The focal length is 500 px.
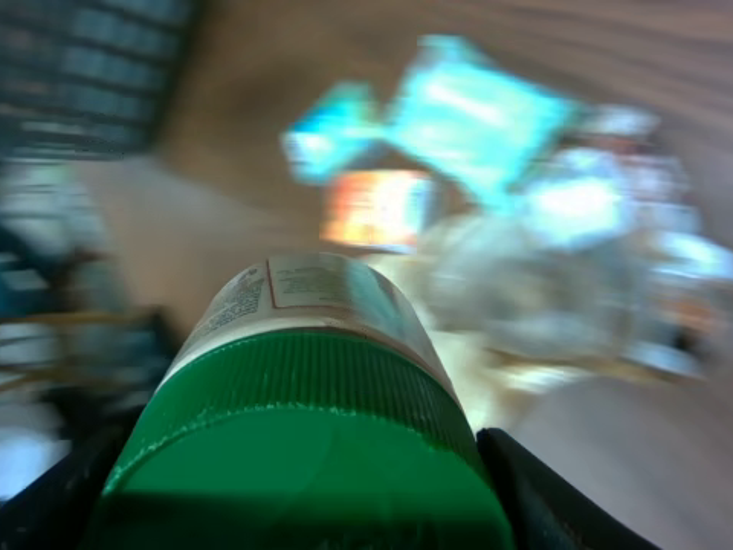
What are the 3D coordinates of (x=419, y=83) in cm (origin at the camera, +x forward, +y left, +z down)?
(34.0, -3.5, -13.0)

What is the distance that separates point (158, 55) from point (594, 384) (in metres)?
0.498

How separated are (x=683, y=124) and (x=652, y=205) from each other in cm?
5.1

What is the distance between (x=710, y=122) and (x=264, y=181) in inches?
13.32

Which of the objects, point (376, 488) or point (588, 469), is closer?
point (376, 488)

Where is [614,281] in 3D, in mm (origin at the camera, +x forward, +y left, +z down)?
(256, -120, 3)

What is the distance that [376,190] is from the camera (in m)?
0.354

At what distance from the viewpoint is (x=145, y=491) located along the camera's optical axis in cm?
6.7

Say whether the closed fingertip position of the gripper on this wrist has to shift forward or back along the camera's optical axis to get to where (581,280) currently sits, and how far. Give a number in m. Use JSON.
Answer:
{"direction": "forward", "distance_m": 0.170}

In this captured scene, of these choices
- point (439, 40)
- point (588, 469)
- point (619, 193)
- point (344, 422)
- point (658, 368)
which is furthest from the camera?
point (439, 40)

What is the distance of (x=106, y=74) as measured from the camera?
47.1cm

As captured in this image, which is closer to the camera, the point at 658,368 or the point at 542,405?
the point at 658,368

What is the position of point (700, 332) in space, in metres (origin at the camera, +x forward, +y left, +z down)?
(0.234, -0.146, 0.025)

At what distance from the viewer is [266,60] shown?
0.468m

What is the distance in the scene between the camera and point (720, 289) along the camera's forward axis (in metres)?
0.235

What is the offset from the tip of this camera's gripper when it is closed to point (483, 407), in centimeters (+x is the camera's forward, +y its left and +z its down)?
(22.1, -8.1, 4.7)

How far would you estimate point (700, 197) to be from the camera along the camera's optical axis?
0.876 feet

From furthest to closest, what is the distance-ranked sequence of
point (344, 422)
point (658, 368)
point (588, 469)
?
point (588, 469) > point (658, 368) > point (344, 422)

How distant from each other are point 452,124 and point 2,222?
80.84 inches

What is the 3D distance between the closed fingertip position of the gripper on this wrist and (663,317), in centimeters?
20.9

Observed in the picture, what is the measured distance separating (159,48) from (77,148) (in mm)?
140

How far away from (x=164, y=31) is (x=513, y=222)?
16.17 inches

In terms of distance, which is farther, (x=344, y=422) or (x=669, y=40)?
(x=669, y=40)

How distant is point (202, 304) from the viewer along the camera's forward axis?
1.738 ft

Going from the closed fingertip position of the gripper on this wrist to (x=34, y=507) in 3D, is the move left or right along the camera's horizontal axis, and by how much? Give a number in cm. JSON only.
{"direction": "left", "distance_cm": 3.3}

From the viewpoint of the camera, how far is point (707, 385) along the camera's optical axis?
10.42 inches

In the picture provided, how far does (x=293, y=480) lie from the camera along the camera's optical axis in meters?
0.070
